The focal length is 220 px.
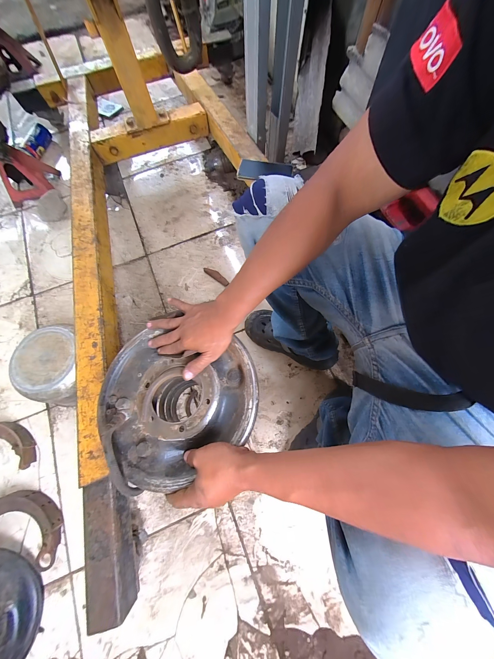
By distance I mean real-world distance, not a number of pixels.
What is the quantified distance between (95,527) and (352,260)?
662 mm

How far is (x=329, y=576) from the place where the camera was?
1.735 feet

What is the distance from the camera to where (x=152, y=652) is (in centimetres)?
49.0

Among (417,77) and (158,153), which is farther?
(158,153)

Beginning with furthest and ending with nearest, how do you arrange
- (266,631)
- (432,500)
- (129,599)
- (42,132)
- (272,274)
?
(42,132)
(266,631)
(129,599)
(272,274)
(432,500)

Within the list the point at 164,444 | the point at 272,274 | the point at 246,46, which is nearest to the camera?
the point at 272,274

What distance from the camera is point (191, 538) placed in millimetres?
552

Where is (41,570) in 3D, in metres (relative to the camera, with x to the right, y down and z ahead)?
(-0.472, 0.553, 0.514)

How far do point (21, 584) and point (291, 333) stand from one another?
824 mm

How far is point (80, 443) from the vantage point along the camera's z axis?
46.6 centimetres

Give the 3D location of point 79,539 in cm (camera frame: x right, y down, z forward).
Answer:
(-41.3, 51.7, 55.1)

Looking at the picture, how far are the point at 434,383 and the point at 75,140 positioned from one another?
1.129 m

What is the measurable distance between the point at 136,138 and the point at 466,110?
36.76 inches

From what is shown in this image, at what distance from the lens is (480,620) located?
0.177 meters

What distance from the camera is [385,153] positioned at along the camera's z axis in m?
0.197

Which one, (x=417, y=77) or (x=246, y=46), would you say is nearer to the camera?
(x=417, y=77)

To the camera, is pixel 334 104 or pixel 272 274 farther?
pixel 334 104

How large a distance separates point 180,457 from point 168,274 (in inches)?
23.89

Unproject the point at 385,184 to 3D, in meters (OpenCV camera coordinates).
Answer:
(0.134, -0.140, 0.216)

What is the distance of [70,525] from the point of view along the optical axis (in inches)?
21.95

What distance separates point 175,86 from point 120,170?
1.397ft

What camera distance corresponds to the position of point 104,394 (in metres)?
0.384

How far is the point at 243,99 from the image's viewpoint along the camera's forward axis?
3.370ft
